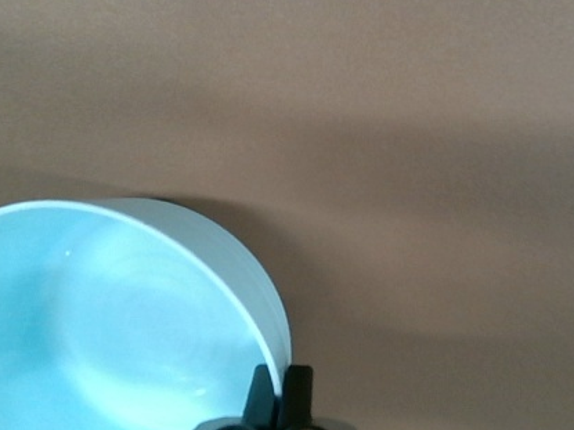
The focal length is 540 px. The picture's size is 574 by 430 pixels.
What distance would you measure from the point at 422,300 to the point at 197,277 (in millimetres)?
81

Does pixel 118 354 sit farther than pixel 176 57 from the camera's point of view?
Yes

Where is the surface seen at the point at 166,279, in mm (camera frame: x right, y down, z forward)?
(-43, 23, 194)

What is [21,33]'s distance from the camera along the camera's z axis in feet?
0.572

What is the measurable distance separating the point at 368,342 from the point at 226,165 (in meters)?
0.083

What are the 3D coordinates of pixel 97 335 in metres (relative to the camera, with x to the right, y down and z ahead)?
(-0.070, 0.045, 0.203)

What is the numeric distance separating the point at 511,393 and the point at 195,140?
0.491 ft

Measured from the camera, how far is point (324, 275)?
0.191 meters

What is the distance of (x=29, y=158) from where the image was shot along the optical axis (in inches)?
7.36

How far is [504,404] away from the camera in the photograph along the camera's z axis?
20.1cm

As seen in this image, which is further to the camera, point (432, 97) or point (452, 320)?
point (452, 320)

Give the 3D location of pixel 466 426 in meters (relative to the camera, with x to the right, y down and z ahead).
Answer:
(0.070, 0.083, 0.205)

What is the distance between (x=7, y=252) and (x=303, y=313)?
10.0 centimetres

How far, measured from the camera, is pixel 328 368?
20.3 centimetres

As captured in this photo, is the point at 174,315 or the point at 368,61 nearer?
the point at 368,61

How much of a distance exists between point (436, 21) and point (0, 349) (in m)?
0.180

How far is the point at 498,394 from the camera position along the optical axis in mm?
200

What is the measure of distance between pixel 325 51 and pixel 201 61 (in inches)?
1.57

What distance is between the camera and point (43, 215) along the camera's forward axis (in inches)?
6.74

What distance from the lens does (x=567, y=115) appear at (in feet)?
0.548

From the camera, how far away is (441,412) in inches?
8.04
